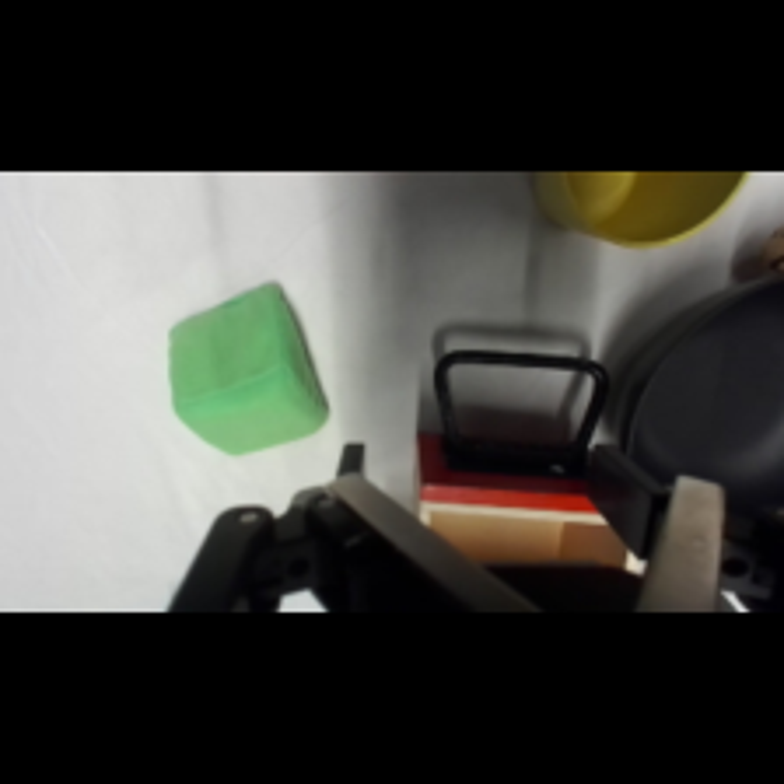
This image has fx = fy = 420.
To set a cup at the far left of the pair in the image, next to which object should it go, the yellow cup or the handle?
the handle
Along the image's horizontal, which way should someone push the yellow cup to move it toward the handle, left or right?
left
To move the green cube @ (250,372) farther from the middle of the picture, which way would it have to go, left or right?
left
